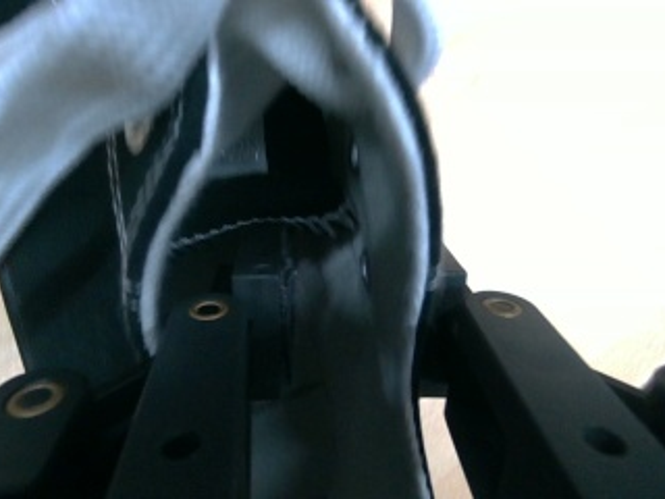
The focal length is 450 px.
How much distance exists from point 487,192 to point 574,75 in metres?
0.051

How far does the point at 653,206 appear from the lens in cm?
16.8

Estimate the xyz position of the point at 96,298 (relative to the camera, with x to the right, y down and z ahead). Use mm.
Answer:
(-50, 10, 92)

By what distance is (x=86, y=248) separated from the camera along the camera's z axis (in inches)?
3.54

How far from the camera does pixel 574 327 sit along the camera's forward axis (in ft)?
0.520

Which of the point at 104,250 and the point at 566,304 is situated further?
the point at 566,304

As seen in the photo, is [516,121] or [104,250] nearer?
[104,250]

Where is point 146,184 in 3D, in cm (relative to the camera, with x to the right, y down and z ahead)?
(-3.9, -1.4, 9.2)

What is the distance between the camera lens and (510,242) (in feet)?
0.487

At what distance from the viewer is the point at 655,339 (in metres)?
0.171

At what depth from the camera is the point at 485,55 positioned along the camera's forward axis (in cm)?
14.3

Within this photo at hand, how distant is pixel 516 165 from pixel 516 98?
0.021 metres

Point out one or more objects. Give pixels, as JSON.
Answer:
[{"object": "white lace", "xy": [44, 125]}]

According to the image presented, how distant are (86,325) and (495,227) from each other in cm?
11.9

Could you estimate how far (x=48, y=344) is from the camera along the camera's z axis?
0.089 metres

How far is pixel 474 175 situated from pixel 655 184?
7.4 centimetres

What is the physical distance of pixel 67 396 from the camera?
58 mm

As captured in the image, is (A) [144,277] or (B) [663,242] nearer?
(A) [144,277]
